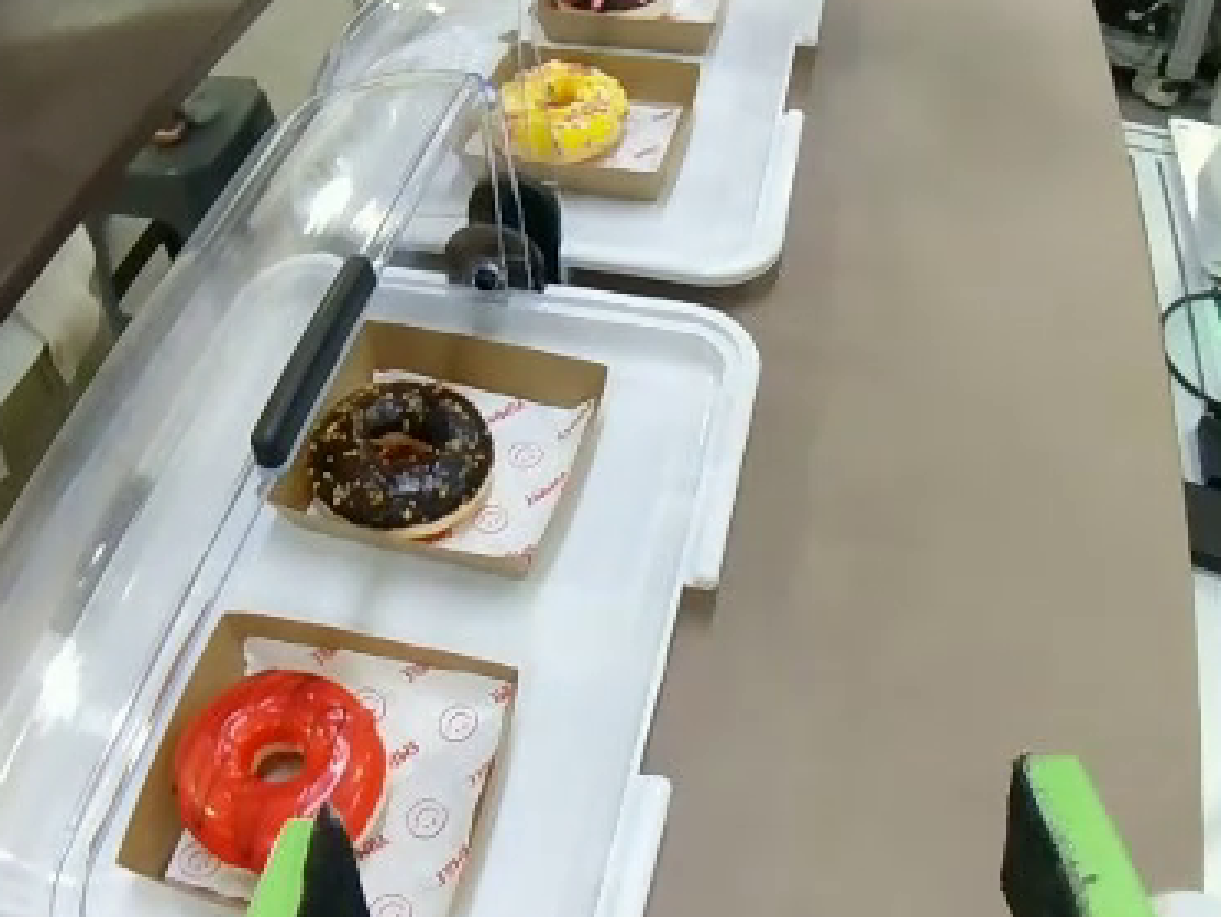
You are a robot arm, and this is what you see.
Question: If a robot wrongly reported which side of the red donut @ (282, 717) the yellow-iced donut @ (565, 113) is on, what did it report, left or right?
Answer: Left

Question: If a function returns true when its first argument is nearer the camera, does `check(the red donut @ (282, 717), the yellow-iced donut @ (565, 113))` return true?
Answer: Yes

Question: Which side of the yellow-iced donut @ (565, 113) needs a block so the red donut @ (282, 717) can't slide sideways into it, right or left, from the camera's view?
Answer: Left

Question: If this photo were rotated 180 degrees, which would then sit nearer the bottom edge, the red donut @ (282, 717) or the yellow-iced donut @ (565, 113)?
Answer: The yellow-iced donut

